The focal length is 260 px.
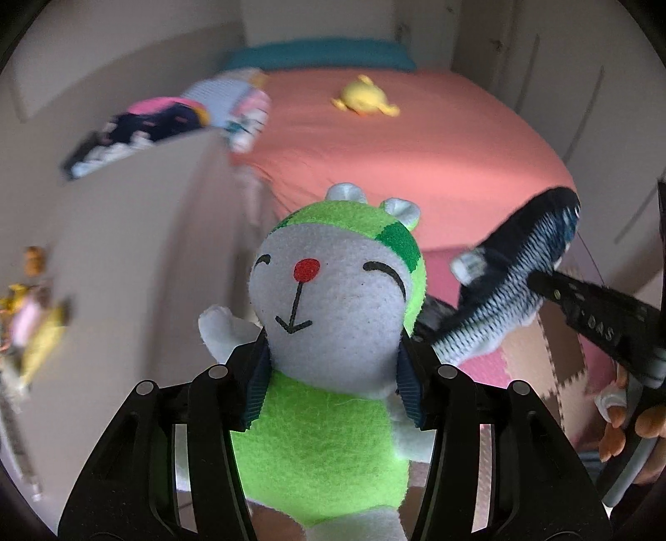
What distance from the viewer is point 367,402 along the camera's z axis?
0.09 meters

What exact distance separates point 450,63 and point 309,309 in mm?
3936

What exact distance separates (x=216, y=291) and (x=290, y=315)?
0.920ft

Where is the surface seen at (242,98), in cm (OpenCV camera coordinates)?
(-35.9, -66.7, 80.9)

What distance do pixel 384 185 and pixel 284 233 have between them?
2.434 ft

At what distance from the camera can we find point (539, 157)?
0.84 m

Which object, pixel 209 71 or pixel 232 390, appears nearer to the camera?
pixel 232 390

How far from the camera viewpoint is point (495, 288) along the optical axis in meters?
0.16

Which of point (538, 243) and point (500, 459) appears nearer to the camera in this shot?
point (500, 459)

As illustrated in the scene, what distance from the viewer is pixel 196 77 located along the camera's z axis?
97.8cm

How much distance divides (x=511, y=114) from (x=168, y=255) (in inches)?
71.29

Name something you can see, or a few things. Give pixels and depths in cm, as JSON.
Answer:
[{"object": "pink bed", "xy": [416, 146], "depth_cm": 79.7}]

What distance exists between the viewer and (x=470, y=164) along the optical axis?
765 millimetres

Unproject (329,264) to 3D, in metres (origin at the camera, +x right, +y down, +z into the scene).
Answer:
(-0.002, -0.001, 0.101)

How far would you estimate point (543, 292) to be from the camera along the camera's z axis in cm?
14.5

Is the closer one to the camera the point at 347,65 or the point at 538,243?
the point at 538,243

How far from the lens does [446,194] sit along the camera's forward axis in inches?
32.11

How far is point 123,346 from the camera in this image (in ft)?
0.49
